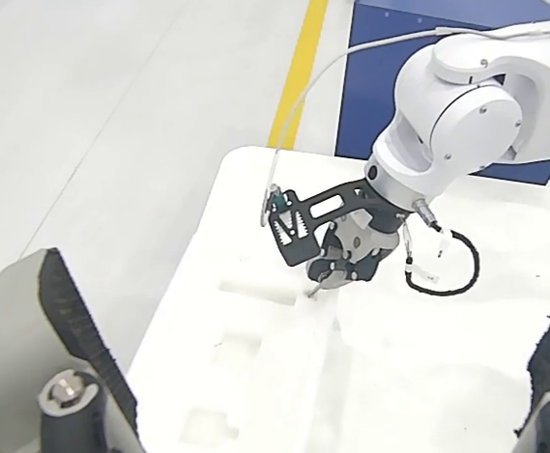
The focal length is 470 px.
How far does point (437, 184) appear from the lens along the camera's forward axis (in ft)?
1.327

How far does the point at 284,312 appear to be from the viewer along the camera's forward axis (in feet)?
1.812

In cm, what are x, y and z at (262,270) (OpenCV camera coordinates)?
(-1.6, 5.7, 59.3)

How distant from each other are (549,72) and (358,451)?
1.311ft

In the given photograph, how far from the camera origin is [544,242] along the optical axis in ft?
2.200

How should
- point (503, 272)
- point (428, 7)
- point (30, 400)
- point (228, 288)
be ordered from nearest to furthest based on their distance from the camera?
point (30, 400) → point (228, 288) → point (503, 272) → point (428, 7)

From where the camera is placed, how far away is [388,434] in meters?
0.481

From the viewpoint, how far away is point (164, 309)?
1.789 feet

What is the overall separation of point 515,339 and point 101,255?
46.64 inches

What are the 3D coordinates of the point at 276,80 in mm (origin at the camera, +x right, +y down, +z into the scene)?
(11, -619, 2030)

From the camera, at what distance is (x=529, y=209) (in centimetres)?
71.9

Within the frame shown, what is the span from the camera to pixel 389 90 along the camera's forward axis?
77.7cm

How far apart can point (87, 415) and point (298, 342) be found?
45.8cm

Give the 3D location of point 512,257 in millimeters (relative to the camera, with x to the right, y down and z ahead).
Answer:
(352, 44, 652)

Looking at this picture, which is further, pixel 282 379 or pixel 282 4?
pixel 282 4

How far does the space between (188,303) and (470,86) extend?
381mm

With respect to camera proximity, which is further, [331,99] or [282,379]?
[331,99]

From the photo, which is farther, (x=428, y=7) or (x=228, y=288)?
(x=428, y=7)

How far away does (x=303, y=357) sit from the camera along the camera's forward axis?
0.510 meters

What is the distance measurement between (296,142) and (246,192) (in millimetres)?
1073

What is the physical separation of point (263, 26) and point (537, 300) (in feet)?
6.833

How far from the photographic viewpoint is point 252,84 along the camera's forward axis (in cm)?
200.6

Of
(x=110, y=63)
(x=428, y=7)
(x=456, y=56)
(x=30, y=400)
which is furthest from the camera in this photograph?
(x=110, y=63)
